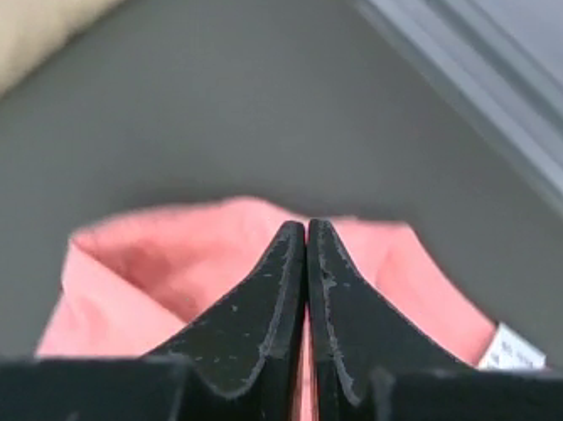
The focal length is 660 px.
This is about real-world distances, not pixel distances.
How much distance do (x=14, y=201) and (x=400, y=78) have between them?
0.203m

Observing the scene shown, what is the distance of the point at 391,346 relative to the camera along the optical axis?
3.25 inches

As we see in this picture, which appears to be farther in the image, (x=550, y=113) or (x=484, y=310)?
(x=550, y=113)

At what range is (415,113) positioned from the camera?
0.313 meters

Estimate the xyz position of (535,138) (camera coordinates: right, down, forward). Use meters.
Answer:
(0.129, -0.036, 0.326)

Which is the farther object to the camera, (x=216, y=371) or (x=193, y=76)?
(x=193, y=76)

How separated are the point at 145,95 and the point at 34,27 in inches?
2.45

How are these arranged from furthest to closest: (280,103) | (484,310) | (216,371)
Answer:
(280,103)
(484,310)
(216,371)

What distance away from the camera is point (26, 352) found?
0.330m

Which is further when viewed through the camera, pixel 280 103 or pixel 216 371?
pixel 280 103

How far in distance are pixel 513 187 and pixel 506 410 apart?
0.285 m

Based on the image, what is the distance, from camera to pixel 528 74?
33.7cm

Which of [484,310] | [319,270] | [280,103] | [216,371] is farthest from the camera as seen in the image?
[280,103]

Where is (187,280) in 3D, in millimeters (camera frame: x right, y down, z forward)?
(-43, 32, 317)

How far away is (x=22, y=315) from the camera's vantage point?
1.093 feet

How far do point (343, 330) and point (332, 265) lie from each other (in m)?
0.028

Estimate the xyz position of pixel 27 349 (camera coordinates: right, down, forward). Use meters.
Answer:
(-0.121, 0.066, 0.331)

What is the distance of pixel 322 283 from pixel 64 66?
0.928 ft

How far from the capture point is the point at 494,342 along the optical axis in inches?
11.16

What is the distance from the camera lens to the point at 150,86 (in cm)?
33.8

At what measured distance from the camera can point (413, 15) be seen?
0.344 metres

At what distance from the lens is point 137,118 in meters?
0.336

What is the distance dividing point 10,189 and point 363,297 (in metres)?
0.285
